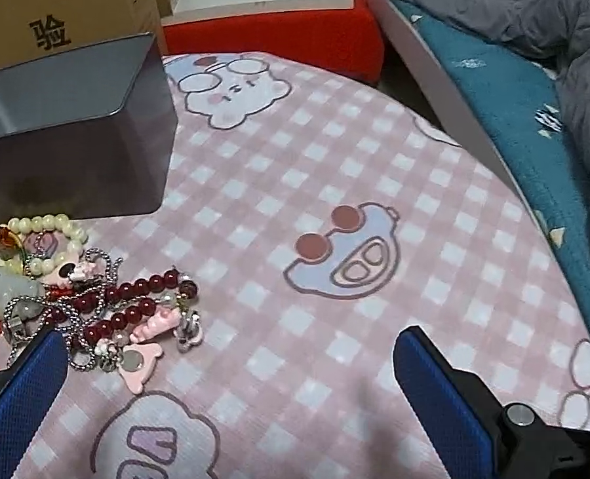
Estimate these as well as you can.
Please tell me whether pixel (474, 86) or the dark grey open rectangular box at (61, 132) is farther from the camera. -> Pixel (474, 86).
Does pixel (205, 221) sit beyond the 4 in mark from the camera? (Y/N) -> Y.
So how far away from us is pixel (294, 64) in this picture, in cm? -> 30.1 cm.
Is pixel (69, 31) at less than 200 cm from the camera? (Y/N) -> Y.
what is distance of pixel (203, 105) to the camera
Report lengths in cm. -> 27.4 cm.
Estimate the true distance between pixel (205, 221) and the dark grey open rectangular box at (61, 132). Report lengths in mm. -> 88 mm.
